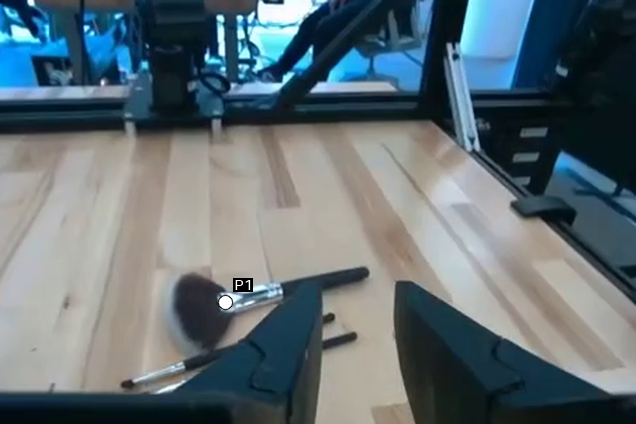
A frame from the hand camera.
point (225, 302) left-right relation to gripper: Left.
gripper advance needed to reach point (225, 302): 7.6 inches.
